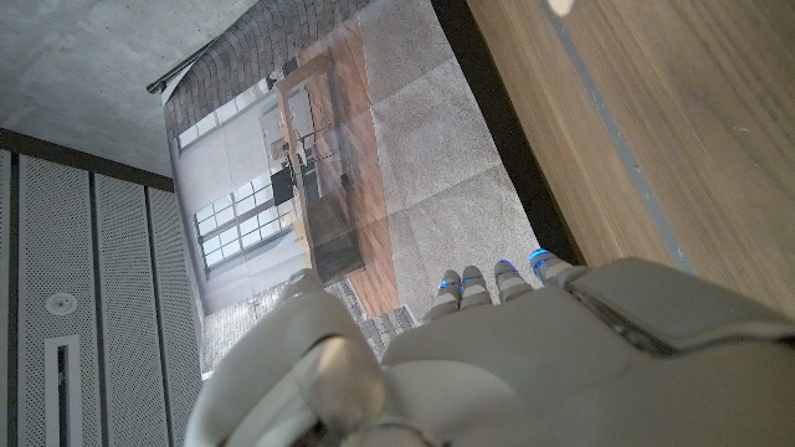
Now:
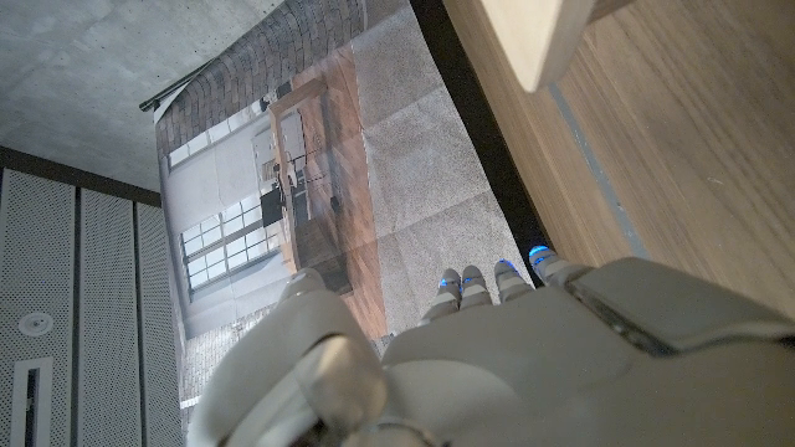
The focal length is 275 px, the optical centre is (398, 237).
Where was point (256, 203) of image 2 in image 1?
[267, 182]
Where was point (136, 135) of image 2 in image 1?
[144, 119]
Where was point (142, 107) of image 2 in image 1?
[149, 89]
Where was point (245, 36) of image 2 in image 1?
[249, 12]
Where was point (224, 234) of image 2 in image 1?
[236, 213]
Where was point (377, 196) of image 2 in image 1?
[386, 172]
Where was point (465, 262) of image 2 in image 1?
[476, 237]
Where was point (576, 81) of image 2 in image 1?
[596, 38]
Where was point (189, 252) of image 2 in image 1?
[203, 232]
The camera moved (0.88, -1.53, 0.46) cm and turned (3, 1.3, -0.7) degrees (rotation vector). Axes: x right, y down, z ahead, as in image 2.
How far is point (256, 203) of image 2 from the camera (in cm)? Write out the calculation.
Match in image 1: (267, 182)
Lens distortion: small
Without the rotation = (267, 182) rotated by (-3, -1.3, 0.7) degrees = (261, 195)
Disparity in y = 195 − 203 = -8 px, too small to triangulate
Estimated depth ≈ 65.6 cm
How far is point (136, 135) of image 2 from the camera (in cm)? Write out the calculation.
Match in image 1: (144, 119)
Lens distortion: small, but non-square pixels can throw off triangulation
Estimated depth ≈ 108.6 cm
